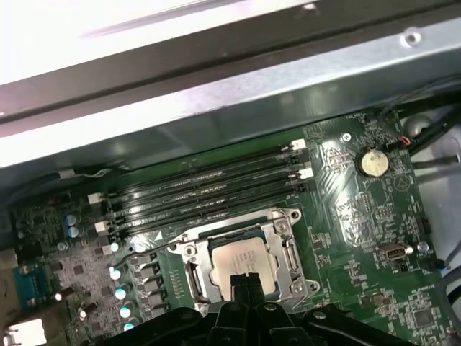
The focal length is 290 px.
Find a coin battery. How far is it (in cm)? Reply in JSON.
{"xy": [372, 161], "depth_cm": 20.8}
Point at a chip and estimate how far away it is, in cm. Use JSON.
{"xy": [241, 259], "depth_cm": 20.6}
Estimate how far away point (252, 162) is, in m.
0.212
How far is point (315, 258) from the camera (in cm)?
21.4
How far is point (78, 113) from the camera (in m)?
0.066
